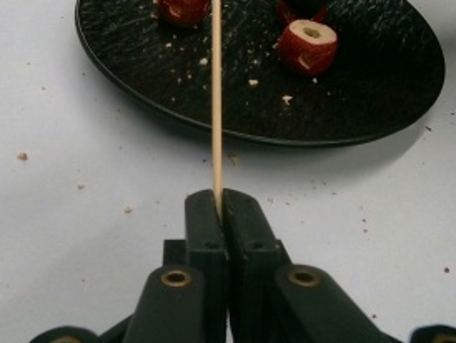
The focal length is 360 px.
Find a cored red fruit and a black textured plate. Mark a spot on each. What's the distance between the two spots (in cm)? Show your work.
Cored red fruit: at (308, 42), depth: about 18.4 cm
Black textured plate: at (350, 107), depth: about 18.1 cm
Gap in the image plane: about 3.9 cm
Depth gap = 18.4 - 18.1 = 0.3 cm
Straight-line distance = sqrt(gap in the image plane^2 + depth gap^2) = sqrt(3.9^2 + 0.3^2) = 3.9 cm
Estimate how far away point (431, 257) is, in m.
0.152
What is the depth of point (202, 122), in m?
0.153
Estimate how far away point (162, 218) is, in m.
0.152
